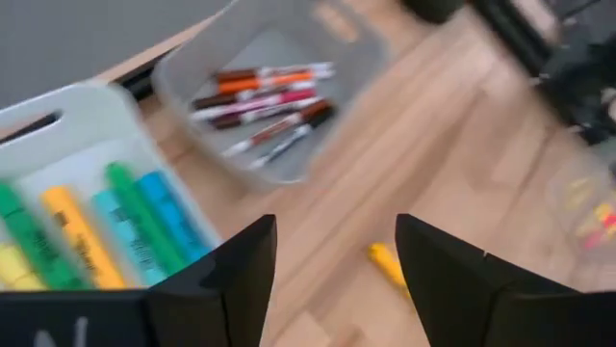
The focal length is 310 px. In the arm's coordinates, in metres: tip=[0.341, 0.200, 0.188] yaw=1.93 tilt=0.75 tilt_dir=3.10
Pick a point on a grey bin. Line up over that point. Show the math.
Grey bin: pixel (264, 33)
Where the gripper would land: (247, 263)
Gap right in the image: about -0.001 m
Gap up in the image: about 0.251 m
Image right, in the arm's axes = (cos(yaw), sin(yaw)) = (cos(1.93), sin(1.93)) = (-0.352, 0.936)
Image up, in the arm's axes = (-sin(yaw), cos(yaw)) = (-0.936, -0.352)
Move = gap right * image right + gap up * image up = -0.001 * (-0.352, 0.936) + 0.251 * (-0.936, -0.352) = (-0.235, -0.089) m
Target = tip + move = (0.341, 0.200) + (-0.235, -0.089) = (0.106, 0.111) m
Distance to move = sqrt((-0.235)^2 + (-0.089)^2) = 0.251 m
Already lined up (within 0.02 m)? 0.251 >= 0.02, so no
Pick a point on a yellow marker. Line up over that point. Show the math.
Yellow marker: pixel (59, 200)
Where the gripper would land: (247, 263)
Gap right in the image: about -0.149 m
Gap up in the image: about 0.040 m
Image right, in the arm's axes = (cos(yaw), sin(yaw)) = (cos(1.93), sin(1.93)) = (-0.352, 0.936)
Image up, in the arm's axes = (-sin(yaw), cos(yaw)) = (-0.936, -0.352)
Move = gap right * image right + gap up * image up = -0.149 * (-0.352, 0.936) + 0.040 * (-0.936, -0.352) = (0.015, -0.154) m
Target = tip + move = (0.341, 0.200) + (0.015, -0.154) = (0.356, 0.046) m
Distance to move = sqrt(0.015^2 + (-0.154)^2) = 0.155 m
Already lined up (within 0.02 m)? 0.155 >= 0.02, so no
